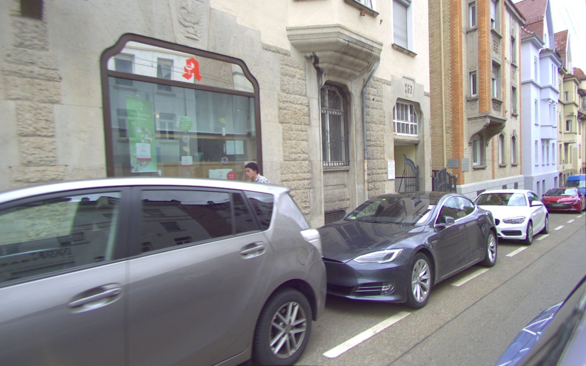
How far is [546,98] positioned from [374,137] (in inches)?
1001

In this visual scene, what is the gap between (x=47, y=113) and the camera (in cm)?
427

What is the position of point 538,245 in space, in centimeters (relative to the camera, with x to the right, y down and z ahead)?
(623, 158, 756)

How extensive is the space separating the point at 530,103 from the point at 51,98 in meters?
29.6

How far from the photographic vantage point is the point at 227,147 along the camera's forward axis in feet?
21.6

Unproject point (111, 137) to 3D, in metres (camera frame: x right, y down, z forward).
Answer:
(-2.94, -0.67, 5.04)

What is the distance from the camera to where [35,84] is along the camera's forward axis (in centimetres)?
417

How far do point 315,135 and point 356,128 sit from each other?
1739 mm

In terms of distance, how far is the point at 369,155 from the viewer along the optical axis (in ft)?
30.4

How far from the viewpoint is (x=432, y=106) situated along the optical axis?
589 inches

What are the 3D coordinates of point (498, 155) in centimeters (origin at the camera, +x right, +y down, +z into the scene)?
(1216, -137, 1759)

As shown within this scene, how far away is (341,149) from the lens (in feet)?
30.5

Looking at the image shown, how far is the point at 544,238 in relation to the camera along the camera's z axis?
8542mm

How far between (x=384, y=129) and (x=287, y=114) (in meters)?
4.19

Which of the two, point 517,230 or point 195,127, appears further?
point 517,230

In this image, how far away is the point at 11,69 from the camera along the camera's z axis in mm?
4011

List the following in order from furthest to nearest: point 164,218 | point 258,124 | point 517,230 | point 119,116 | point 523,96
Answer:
point 523,96 > point 517,230 > point 258,124 > point 119,116 > point 164,218

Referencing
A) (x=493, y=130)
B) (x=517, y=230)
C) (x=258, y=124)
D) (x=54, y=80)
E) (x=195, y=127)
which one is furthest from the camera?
(x=493, y=130)

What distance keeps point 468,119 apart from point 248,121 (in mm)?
12386

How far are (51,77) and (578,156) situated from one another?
5702 cm

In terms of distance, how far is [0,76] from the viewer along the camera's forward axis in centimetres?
395

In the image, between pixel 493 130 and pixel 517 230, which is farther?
pixel 493 130

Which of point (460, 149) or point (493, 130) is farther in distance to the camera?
point (493, 130)
